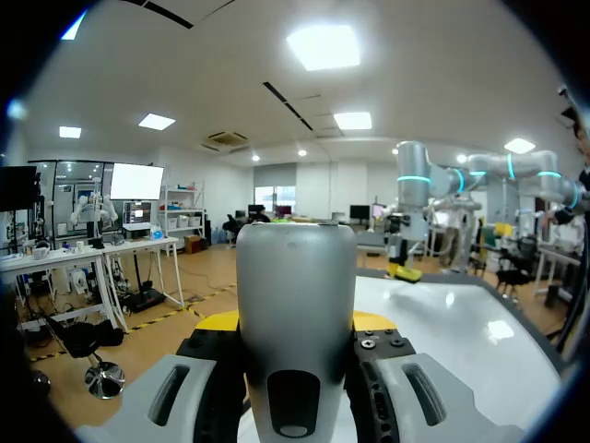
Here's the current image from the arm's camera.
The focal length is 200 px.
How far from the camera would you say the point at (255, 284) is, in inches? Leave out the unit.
2.8

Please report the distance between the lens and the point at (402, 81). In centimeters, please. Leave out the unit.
162.5

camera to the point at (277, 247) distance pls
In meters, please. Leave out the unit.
0.069

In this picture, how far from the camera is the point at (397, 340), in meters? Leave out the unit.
0.064

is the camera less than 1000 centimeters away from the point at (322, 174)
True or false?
true

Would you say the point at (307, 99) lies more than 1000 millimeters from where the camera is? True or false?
true

